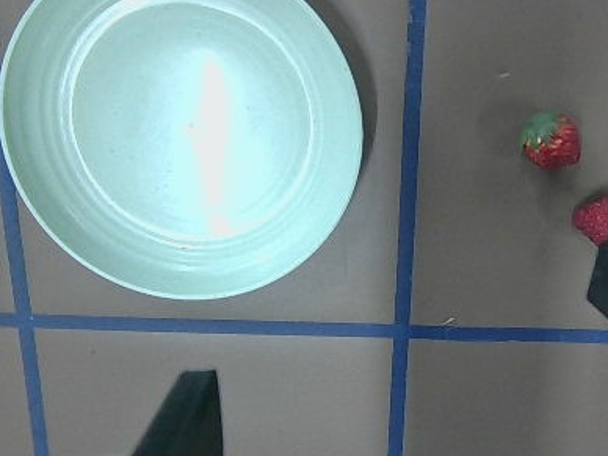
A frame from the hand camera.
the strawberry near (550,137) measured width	3 centimetres.
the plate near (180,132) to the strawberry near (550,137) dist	21 centimetres.
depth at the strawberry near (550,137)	40 centimetres.
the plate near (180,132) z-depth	42 centimetres.
